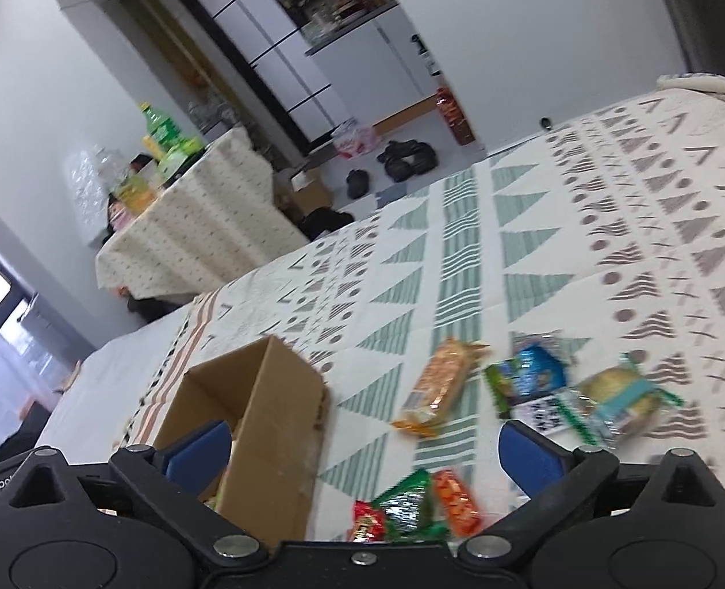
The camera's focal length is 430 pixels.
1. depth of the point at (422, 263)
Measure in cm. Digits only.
55.5
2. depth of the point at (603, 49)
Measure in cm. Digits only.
117.4
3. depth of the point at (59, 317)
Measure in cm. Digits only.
186.0
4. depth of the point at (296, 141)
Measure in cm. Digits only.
348.5
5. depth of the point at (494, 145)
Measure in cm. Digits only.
156.0
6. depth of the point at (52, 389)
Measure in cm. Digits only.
234.5
